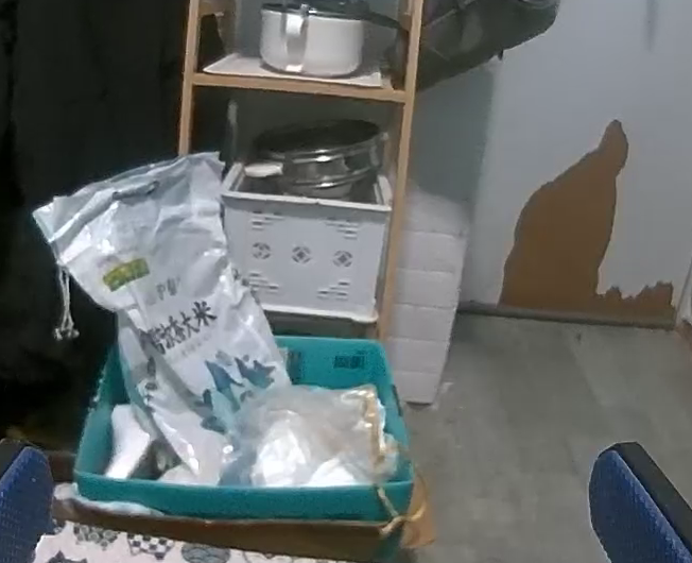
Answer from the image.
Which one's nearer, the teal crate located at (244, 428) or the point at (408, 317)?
the teal crate located at (244, 428)
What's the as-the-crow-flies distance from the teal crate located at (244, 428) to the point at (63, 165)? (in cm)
about 35.4 centimeters
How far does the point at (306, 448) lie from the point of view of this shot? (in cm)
about 67.8 centimeters
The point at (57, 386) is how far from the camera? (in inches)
about 30.3 inches
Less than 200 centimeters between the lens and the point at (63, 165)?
yes
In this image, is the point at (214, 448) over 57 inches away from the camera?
no
